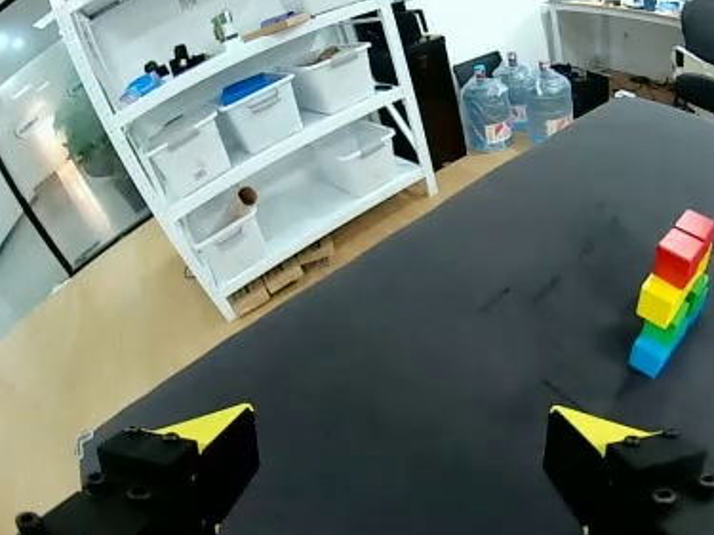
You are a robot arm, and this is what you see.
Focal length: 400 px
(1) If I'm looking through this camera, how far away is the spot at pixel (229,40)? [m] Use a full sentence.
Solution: The spot at pixel (229,40) appears at a camera distance of 1.25 m.
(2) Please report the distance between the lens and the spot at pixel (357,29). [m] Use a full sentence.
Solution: The camera is separated from the spot at pixel (357,29) by 1.74 m.
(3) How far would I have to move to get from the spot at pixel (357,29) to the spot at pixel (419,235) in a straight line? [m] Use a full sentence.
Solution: The real-world distance between the spot at pixel (357,29) and the spot at pixel (419,235) is approximately 1.68 m.
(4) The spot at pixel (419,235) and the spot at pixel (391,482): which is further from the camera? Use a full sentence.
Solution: Of the spot at pixel (419,235) and the spot at pixel (391,482), the one with the larger depth is the spot at pixel (419,235).
